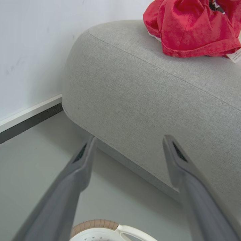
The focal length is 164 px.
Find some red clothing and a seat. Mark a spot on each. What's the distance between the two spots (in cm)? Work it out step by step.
Red clothing: pixel (192, 30), depth ≈ 27.6 cm
Seat: pixel (195, 110), depth ≈ 28.1 cm
Offset in the image plane ≈ 13.8 cm
Depth offset = 28.1 - 27.6 = 0.5 cm
Total distance = sqrt(offset in the image plane^2 + depth offset^2) = sqrt(13.8^2 + 0.5^2) = 13.8 cm
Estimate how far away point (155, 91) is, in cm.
29.9
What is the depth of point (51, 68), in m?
0.476
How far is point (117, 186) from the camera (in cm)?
45.0
